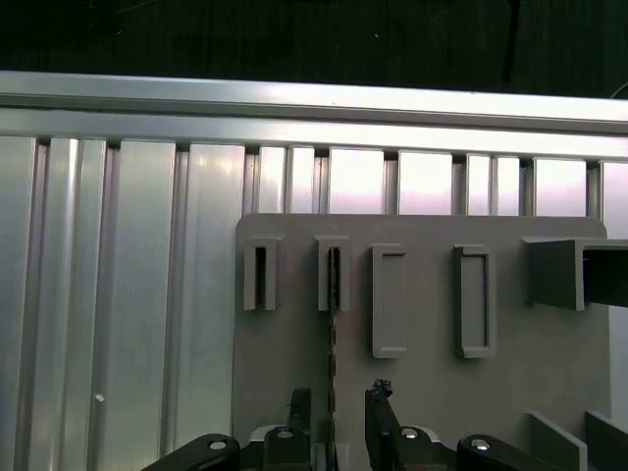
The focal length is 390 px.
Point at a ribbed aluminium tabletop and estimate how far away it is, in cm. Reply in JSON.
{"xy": [128, 293], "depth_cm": 21.6}
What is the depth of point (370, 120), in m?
0.23
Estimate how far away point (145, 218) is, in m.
0.22
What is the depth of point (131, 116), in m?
0.22
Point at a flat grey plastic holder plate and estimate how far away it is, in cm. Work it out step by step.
Pixel: (433, 392)
Edge pixels: (235, 342), (607, 342)
Size in the image = 607 − 235 = 372 px
True size ≈ 20.7 cm
Distance from the camera = focal length × true size / size in the image = 390 × 20.7 / 372 = 21.7 cm
